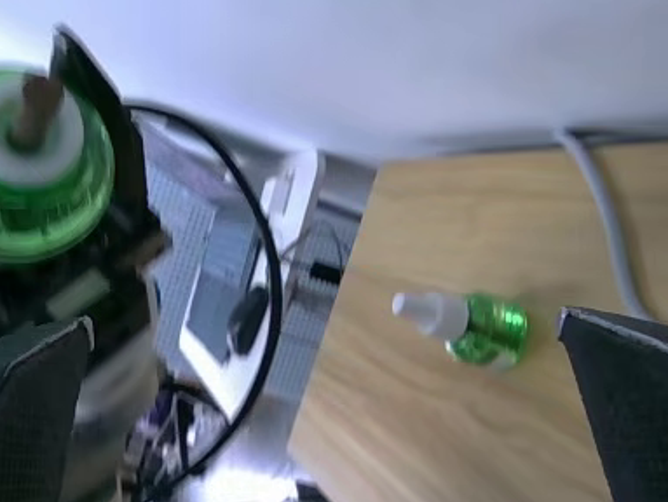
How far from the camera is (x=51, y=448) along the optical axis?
0.082 meters

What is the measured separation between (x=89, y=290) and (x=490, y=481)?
0.307m

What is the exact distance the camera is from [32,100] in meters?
0.150

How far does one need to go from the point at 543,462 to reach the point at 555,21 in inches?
9.29

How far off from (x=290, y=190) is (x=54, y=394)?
85.2 centimetres

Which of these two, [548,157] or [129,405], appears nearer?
[129,405]

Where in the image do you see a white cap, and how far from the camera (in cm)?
[424,311], 41.8 cm

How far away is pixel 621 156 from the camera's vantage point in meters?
0.396

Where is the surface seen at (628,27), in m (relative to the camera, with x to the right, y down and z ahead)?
(0.104, -0.079, 0.252)

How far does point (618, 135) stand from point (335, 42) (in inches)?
6.91

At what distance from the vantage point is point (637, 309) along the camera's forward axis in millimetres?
352

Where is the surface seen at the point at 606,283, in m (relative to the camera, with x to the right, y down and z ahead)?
(0.145, 0.018, 0.381)

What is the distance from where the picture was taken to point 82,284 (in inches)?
7.20

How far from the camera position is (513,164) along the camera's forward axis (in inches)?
19.07

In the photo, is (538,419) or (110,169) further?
(538,419)

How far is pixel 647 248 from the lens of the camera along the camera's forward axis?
362mm

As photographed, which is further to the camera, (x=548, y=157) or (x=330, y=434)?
(x=330, y=434)

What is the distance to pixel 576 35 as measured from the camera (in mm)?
275
